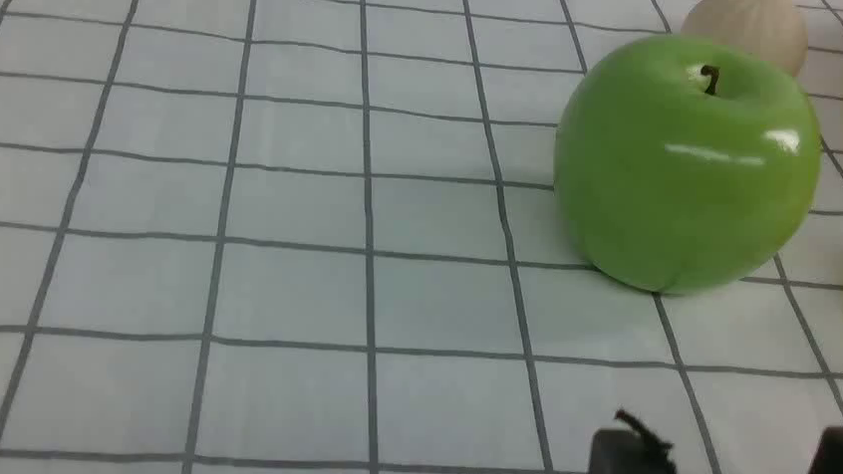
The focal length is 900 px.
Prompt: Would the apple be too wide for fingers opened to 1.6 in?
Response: Yes.

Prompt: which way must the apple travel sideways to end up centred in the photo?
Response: Left.

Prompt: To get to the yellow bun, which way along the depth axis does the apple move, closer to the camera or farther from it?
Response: Farther.

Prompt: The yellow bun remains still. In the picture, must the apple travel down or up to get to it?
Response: Up.

